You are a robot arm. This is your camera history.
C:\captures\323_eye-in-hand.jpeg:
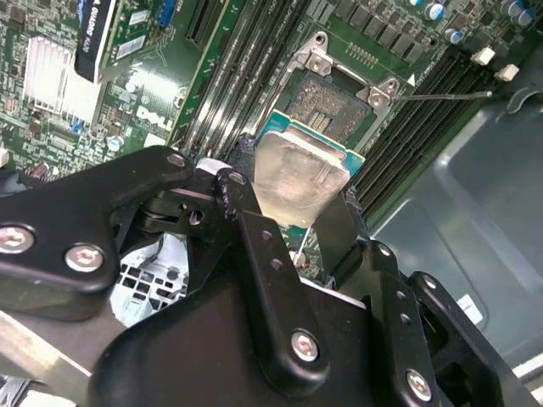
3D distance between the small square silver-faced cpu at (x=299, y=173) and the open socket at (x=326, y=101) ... 9.6 centimetres
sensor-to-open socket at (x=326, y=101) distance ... 22.1 centimetres
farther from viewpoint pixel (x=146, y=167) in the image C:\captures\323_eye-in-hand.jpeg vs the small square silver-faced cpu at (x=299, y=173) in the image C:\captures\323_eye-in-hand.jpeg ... the small square silver-faced cpu at (x=299, y=173) in the image C:\captures\323_eye-in-hand.jpeg
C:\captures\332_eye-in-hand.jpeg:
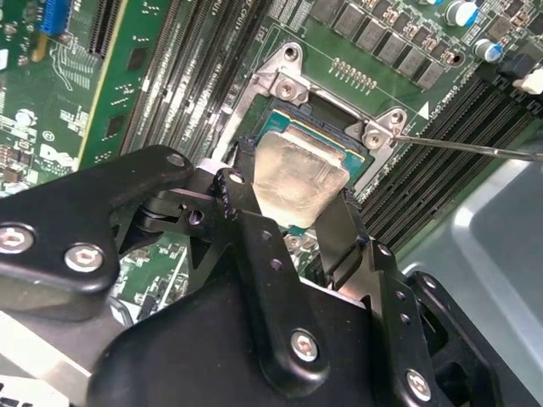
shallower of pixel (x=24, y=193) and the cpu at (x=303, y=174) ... pixel (x=24, y=193)
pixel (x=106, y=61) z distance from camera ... 10.9 centimetres
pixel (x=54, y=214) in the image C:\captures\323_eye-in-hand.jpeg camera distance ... 6.4 centimetres
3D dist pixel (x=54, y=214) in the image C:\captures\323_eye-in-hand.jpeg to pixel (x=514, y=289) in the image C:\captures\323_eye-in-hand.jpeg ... 19.0 centimetres
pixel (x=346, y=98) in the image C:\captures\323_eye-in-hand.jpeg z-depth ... 22.0 centimetres
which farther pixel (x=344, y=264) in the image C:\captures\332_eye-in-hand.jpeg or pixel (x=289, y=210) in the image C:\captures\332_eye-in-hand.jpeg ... pixel (x=289, y=210) in the image C:\captures\332_eye-in-hand.jpeg
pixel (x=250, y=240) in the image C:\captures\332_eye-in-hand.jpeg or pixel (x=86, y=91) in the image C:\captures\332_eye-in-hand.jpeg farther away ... pixel (x=86, y=91) in the image C:\captures\332_eye-in-hand.jpeg
